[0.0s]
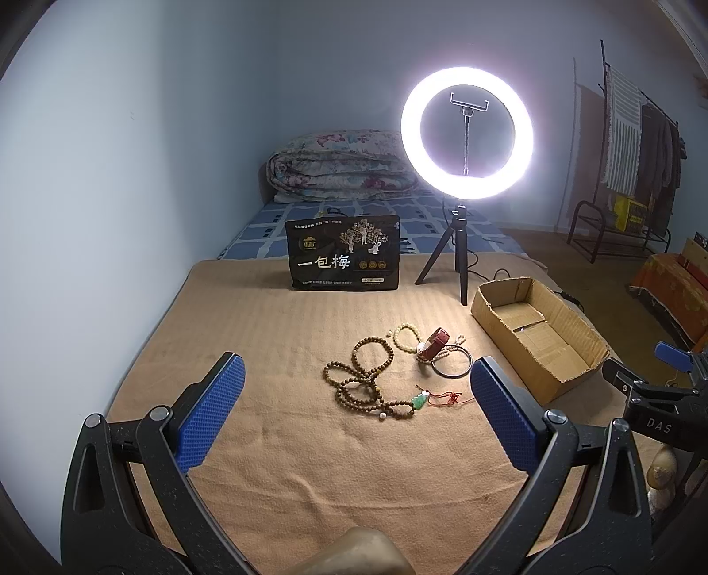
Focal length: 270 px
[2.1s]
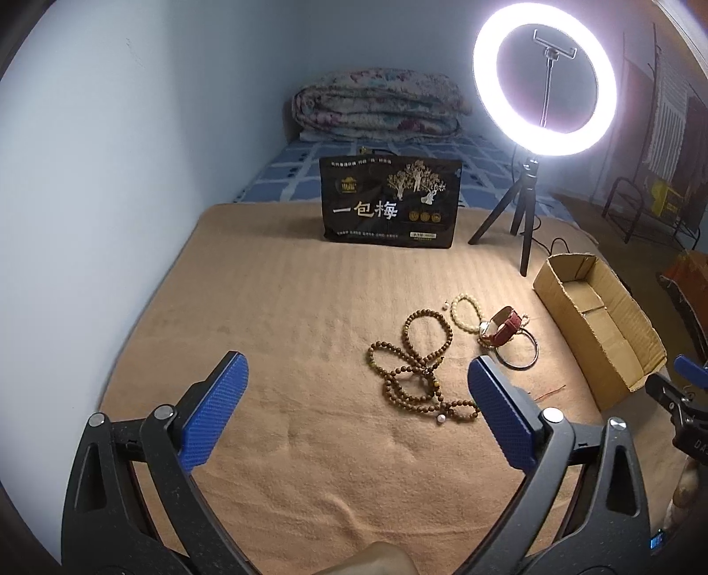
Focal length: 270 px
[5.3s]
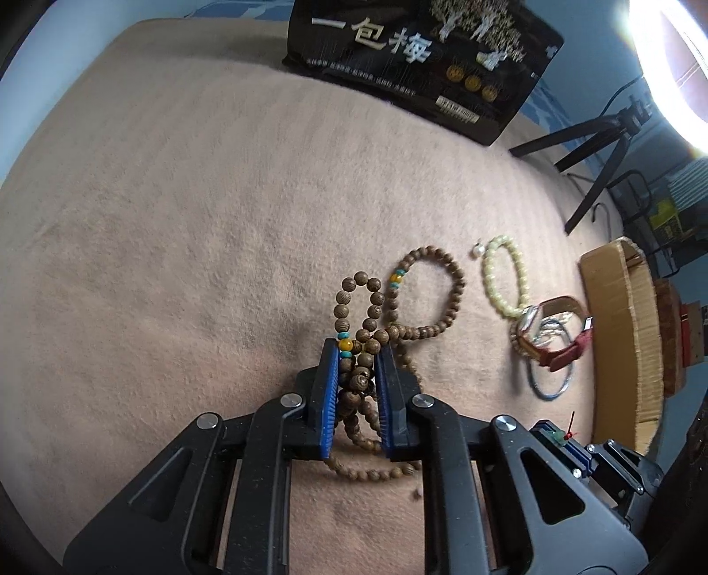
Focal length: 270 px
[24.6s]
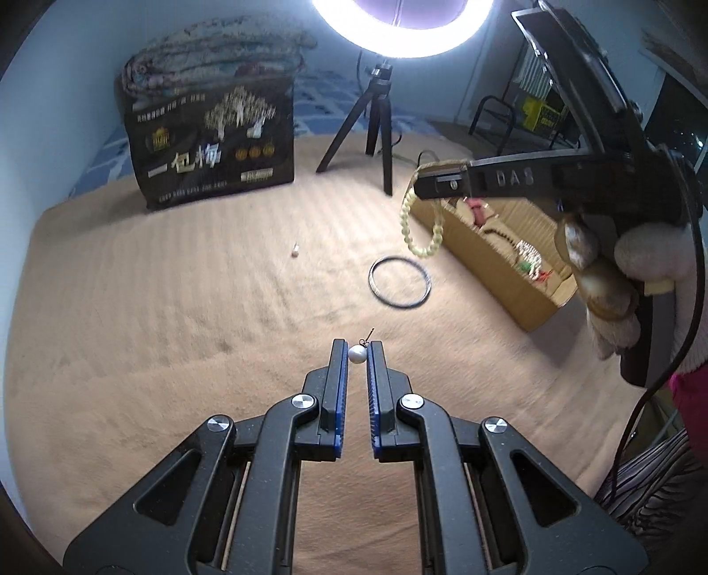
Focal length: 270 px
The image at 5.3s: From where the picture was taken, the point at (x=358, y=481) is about 11.8 centimeters away.
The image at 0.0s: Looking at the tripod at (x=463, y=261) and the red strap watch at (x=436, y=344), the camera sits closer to the red strap watch.
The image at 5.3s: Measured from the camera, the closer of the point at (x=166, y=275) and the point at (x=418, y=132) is the point at (x=166, y=275).
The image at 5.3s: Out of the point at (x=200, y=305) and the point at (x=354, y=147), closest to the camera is the point at (x=200, y=305).
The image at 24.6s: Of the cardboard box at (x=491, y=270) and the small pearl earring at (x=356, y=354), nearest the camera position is the small pearl earring.
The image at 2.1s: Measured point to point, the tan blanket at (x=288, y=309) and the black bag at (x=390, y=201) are 24.4 centimeters apart.
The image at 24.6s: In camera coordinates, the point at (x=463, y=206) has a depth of 41.1 centimeters.
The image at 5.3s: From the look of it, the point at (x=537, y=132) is 32.2 centimeters from the camera.
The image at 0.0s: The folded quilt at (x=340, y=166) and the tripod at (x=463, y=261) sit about 82.6 centimeters from each other.
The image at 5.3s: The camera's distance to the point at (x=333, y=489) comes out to 11.3 centimeters.
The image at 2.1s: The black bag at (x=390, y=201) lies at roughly 44.9 centimeters from the camera.
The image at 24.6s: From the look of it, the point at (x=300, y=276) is 28.2 centimeters from the camera.
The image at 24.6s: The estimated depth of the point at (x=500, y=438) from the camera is 5.8 centimeters.
